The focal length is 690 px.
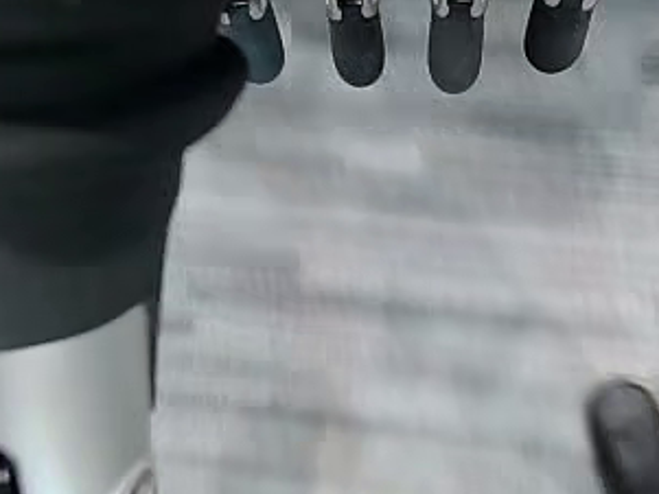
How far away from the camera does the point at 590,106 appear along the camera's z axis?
1.862ft

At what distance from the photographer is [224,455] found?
612 millimetres

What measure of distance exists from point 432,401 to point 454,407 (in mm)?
19

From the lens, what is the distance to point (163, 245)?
7.2 centimetres

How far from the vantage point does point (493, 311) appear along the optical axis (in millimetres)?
565

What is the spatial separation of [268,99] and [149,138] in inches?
23.84

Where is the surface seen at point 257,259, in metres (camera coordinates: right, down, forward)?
(-0.065, 0.011, 0.630)

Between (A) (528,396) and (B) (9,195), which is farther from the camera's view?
(A) (528,396)

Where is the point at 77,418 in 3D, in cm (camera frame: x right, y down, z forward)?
(-2.4, 1.6, 6.8)

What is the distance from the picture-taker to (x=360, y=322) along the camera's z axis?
59.5 centimetres

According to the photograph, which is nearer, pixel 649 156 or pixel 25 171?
pixel 25 171

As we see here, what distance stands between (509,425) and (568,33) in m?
0.44

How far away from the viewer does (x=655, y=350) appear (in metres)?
0.53

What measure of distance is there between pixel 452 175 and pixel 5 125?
555mm

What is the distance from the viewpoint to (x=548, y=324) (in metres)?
0.55

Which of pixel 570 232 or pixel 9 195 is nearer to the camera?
pixel 9 195

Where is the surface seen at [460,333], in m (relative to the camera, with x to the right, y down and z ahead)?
(0.110, 0.073, 0.570)

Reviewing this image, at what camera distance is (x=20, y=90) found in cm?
5.4

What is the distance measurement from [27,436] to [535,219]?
540 mm

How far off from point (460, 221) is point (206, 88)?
1.745ft

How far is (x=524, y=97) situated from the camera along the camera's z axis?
0.58 metres
